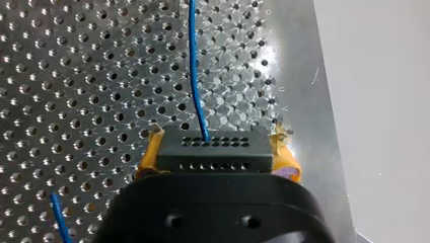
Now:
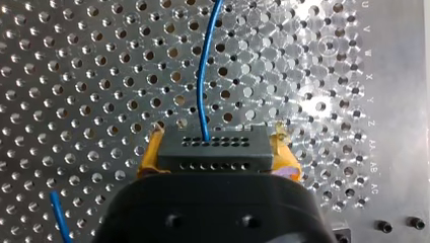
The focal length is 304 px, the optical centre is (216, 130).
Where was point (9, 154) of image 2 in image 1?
out of view
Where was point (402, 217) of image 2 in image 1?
out of view
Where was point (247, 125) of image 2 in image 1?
hidden
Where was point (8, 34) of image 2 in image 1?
out of view
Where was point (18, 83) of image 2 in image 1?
out of view
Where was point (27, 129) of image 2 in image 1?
out of view
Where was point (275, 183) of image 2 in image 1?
on the gripper
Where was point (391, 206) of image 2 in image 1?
out of view
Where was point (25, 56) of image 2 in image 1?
out of view
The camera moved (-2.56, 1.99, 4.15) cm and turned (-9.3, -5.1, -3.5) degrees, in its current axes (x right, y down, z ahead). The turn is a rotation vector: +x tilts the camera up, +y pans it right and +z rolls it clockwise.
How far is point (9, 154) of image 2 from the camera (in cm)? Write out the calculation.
In image 1: out of view, so can't triangulate
Depth by eye ~ 28.1 cm
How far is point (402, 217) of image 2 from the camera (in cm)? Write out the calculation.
In image 1: out of view, so can't triangulate
Depth by eye ~ 29.0 cm
